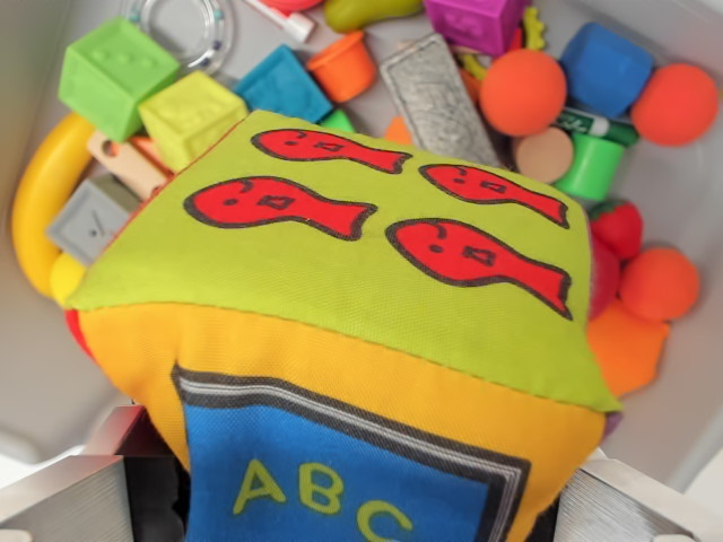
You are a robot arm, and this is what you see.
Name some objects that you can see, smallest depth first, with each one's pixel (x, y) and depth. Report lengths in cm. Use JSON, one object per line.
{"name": "purple toy block", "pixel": [489, 27], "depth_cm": 39.5}
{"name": "orange ball", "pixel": [523, 92], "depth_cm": 40.0}
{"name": "green toy block", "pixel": [185, 119], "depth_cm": 40.2}
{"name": "green toy block", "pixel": [112, 69], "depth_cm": 40.7}
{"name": "gray metallic block", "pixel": [425, 84], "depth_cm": 41.7}
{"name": "blue toy block", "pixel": [279, 84], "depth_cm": 41.8}
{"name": "blue toy block", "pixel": [606, 72], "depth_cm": 41.9}
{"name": "orange ball", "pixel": [679, 103], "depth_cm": 42.0}
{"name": "gray toy block", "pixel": [101, 206], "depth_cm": 42.0}
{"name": "orange plastic cup", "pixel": [346, 69], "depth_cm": 42.3}
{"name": "clear plastic ring", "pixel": [217, 41], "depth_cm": 44.4}
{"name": "green toy block", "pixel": [338, 120], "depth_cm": 44.5}
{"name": "yellow toy banana", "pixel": [53, 172], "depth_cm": 45.4}
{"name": "yellow toy block", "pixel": [67, 273], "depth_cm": 45.4}
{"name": "orange ball", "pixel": [658, 283], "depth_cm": 46.3}

